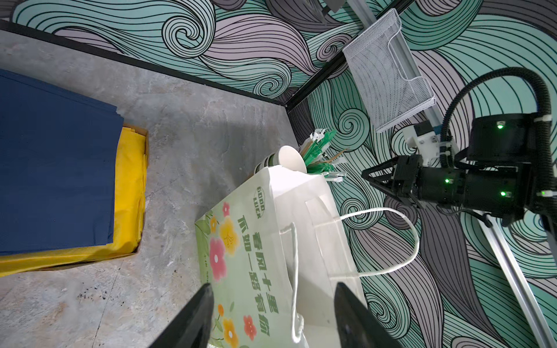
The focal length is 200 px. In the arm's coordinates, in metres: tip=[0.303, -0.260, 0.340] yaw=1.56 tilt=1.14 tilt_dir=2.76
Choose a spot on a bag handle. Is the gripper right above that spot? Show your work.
Bag handle: at (296, 336)
Spot straight below the gripper: (142, 302)
Error right in the image ≈ 0.101 m
Error up in the image ≈ -0.029 m
Image right, in the arm's axes = (cos(yaw), sin(yaw)) = (cos(1.56), sin(1.56)) = (0.011, 1.000)
Image up, in the arm's axes = (-sin(yaw), cos(yaw)) = (-1.000, 0.011)
Move = error right × image right + error up × image up = 0.101 × (0.011, 1.000) + (-0.029) × (-1.000, 0.011) = (0.030, 0.101) m
Target = tip + move = (0.303, -0.260) + (0.030, 0.101) = (0.333, -0.159) m
Distance to move = √(0.030² + 0.101²) = 0.105 m
Lined up (within 0.02 m)? 0.105 ≥ 0.02, so no
